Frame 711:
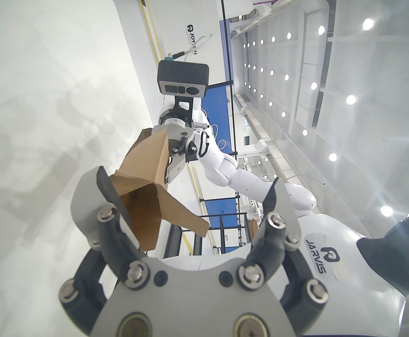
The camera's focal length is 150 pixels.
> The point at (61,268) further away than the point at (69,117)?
No.
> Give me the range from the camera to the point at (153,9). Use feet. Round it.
7 ft.
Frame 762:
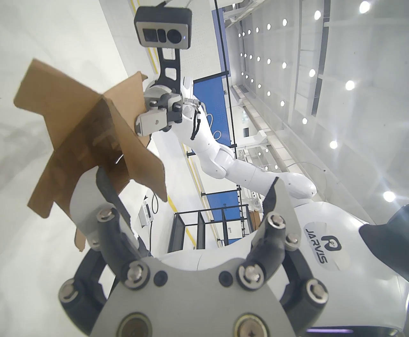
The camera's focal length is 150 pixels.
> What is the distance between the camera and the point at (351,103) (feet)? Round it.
9 ft.
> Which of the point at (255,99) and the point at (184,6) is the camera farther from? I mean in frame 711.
The point at (255,99).
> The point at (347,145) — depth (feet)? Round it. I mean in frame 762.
11 ft.
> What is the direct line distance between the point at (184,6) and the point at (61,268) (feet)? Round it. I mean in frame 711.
10 ft.
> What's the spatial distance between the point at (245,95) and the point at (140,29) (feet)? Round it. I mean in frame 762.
24 ft.
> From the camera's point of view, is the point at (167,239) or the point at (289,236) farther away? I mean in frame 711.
The point at (167,239).
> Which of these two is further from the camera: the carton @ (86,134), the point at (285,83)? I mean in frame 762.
The point at (285,83).
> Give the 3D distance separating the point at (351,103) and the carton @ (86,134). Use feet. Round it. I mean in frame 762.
15 ft.
